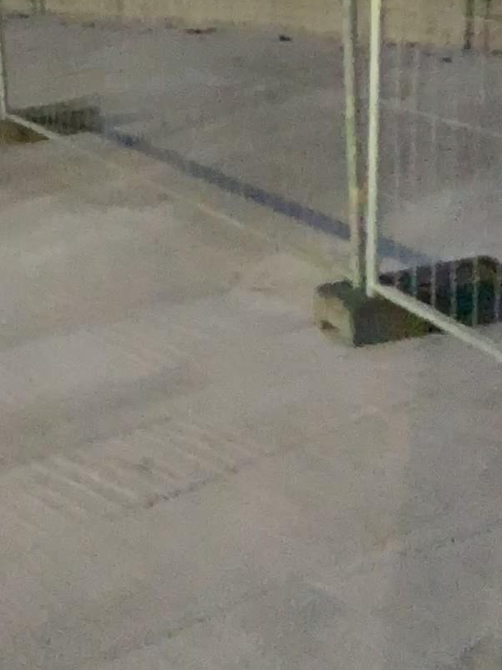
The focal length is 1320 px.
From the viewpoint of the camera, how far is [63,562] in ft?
9.72

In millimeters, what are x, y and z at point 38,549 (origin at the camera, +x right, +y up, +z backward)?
(-477, -480, -3011)

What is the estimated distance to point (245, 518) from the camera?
3144mm

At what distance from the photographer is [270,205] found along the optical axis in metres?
4.75

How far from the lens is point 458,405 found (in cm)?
371

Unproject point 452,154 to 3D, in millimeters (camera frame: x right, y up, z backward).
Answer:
(564, 503, -3672)

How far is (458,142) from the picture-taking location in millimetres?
3631

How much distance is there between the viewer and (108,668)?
2.58 meters

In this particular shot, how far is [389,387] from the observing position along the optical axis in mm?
3840

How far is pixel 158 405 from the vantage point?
12.3 feet

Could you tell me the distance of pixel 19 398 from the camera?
3.80m

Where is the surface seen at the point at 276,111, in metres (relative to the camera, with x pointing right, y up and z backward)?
(0.09, 0.78, -4.55)
